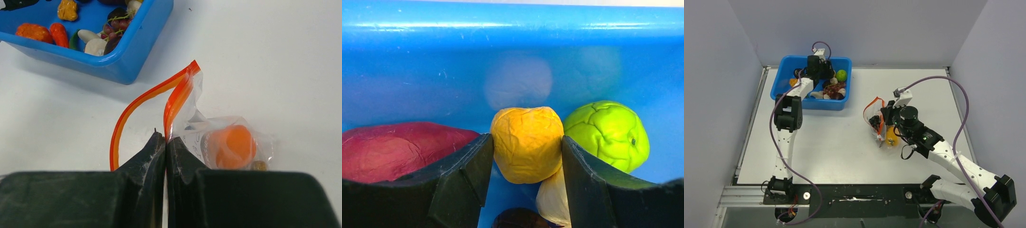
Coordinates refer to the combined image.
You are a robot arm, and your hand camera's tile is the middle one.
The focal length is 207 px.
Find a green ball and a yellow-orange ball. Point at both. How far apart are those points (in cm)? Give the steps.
Green ball: pixel (608, 134), depth ≈ 14.7 cm
Yellow-orange ball: pixel (527, 144), depth ≈ 13.0 cm
Difference in the image plane ≈ 5.7 cm
Depth difference = 14.7 − 13.0 = 1.7 cm
Distance = √(difference in the image plane² + depth difference²) = √(5.7² + 1.7²) = 5.9 cm
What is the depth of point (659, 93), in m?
0.153
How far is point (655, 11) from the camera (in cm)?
10.5
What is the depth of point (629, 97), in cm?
17.2
